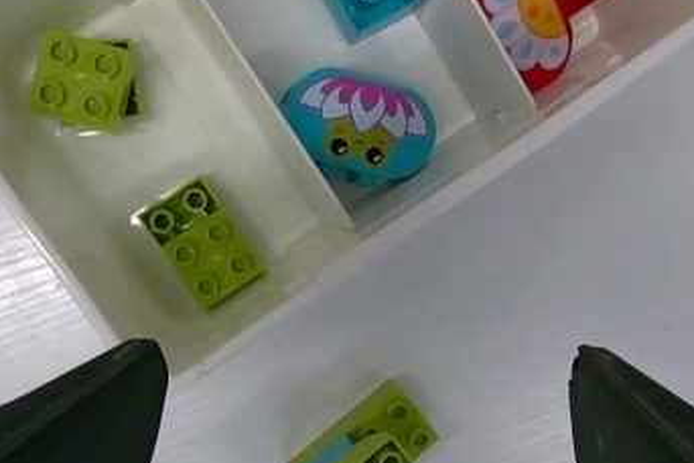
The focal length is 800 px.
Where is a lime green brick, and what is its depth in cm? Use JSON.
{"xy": [195, 230], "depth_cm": 32.9}
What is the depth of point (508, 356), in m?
0.388
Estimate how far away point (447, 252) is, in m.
0.376
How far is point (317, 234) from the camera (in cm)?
33.7
